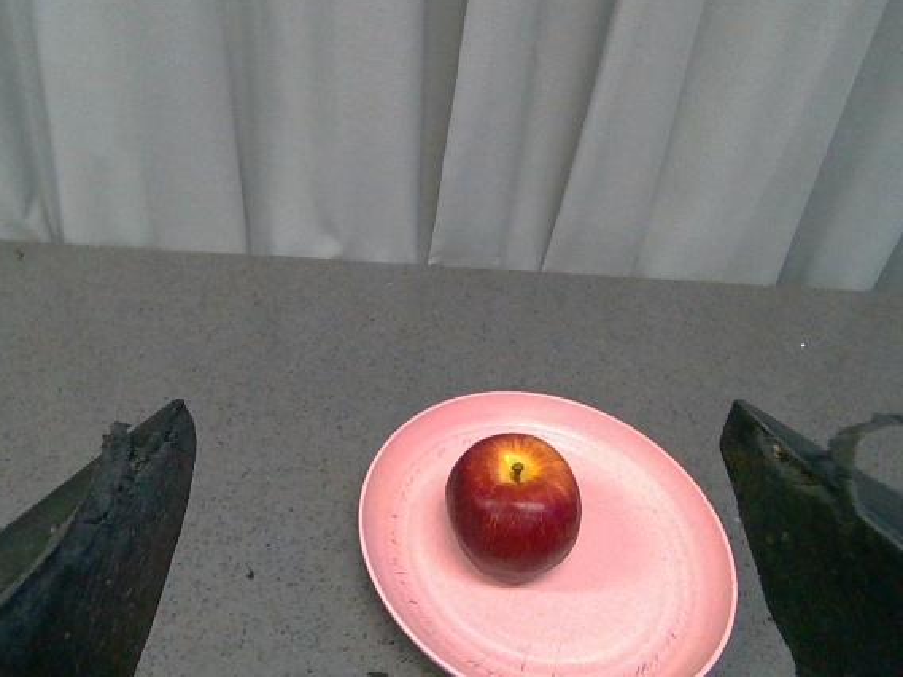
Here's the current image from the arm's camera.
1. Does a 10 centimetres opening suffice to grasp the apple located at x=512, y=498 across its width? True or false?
True
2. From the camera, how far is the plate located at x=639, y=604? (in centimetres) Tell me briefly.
Looks like 37.1 centimetres.
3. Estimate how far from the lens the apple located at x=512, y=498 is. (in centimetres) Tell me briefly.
Roughly 34.7 centimetres from the viewpoint.
